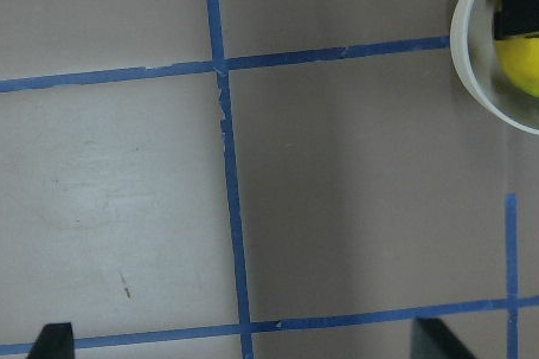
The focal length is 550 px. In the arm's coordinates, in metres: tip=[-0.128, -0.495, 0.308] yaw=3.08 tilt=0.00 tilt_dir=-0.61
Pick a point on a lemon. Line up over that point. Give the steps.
Lemon: pixel (537, 64)
Spot straight below the gripper: (214, 161)
Error right in the picture ≈ 0.247 m
Error up in the picture ≈ 0.076 m
Picture right, in the arm's axes = (cos(yaw), sin(yaw)) = (cos(3.08), sin(3.08)) = (-0.998, 0.062)
Picture up, in the arm's axes = (-sin(yaw), cos(yaw)) = (-0.062, -0.998)
Move = error right × picture right + error up × picture up = 0.247 × (-0.998, 0.062) + 0.076 × (-0.062, -0.998) = (-0.251, -0.061) m
Target = tip + move = (-0.128, -0.495) + (-0.251, -0.061) = (-0.379, -0.556) m
Length of the move = √((-0.251)² + (-0.061)²) = 0.258 m
Lined up before moving (within 0.02 m)? 0.258 ≥ 0.02, so no
